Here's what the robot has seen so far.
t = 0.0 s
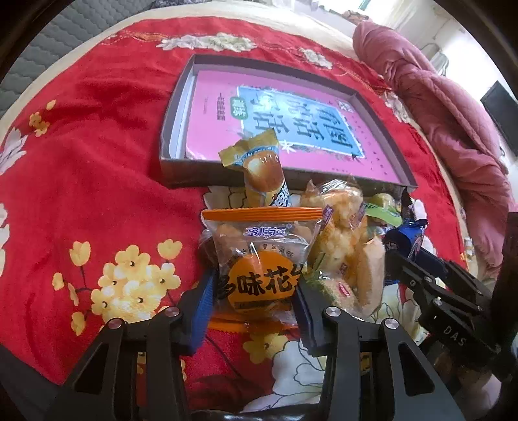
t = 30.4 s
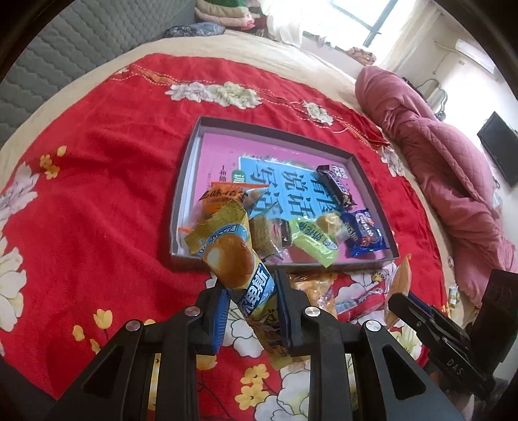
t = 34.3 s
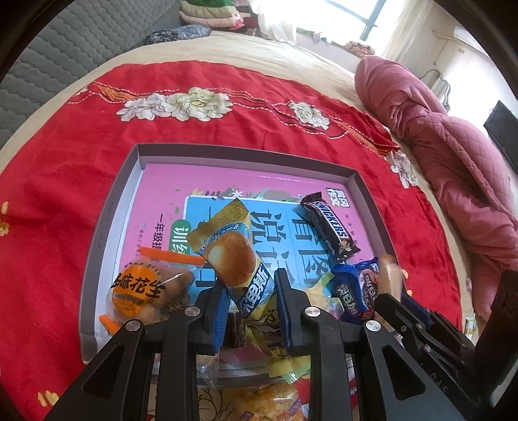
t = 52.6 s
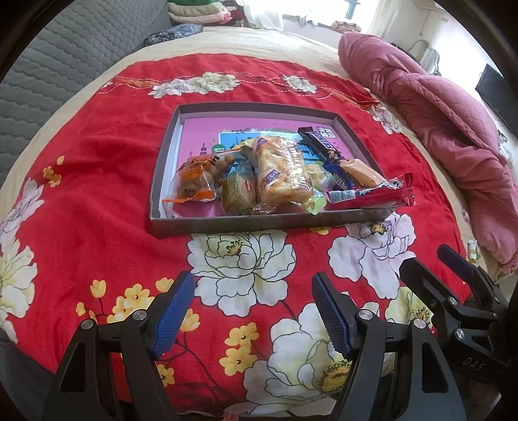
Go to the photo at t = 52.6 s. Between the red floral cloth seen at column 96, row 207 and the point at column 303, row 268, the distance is 24.1 cm.
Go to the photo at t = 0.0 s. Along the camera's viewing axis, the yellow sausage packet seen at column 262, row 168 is 11.8 cm out.
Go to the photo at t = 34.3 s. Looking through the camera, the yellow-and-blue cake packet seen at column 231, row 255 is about 9.6 cm away.
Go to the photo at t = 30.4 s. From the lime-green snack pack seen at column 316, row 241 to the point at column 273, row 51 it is 116.9 cm.
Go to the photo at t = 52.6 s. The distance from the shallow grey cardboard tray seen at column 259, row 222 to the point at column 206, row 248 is 5.7 cm.
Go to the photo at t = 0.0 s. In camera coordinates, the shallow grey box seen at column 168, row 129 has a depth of 14.4 cm.
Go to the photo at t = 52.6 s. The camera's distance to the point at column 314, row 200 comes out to 20.0 cm.
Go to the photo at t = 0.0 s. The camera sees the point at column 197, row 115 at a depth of 18.7 cm.
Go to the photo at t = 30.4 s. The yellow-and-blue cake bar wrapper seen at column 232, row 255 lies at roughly 9.6 cm from the camera.
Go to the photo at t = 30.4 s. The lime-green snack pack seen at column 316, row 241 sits 21.3 cm from the camera.
